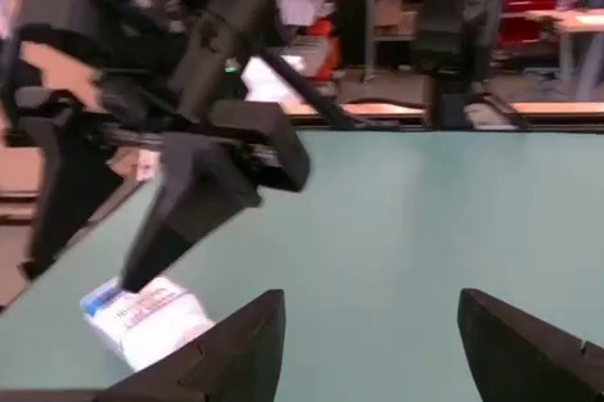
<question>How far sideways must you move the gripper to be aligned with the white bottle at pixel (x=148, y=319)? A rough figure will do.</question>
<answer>112 mm to the left</answer>
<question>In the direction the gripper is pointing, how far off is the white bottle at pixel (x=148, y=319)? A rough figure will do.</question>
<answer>approximately 102 mm</answer>
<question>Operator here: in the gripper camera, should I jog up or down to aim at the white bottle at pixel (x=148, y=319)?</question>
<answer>down</answer>
